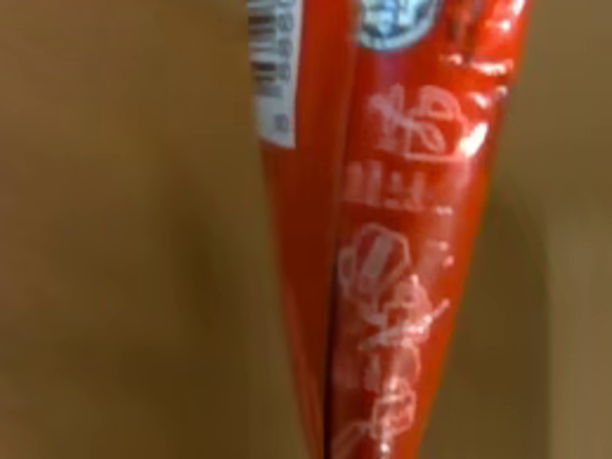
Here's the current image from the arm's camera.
Work out how far the point at x=197, y=443 is from the camera's viewpoint. Use mm. Leave out the unit.
Answer:
242
I want to know how far the red packet near x=398, y=214 is from the camera. Use mm. Leave out the unit.
Answer:
74
Distance between the point at x=20, y=17 and the point at x=235, y=105 please
Use mm. Leave out the unit.
Answer:
82
is there a barcode strip here
Answer:
yes
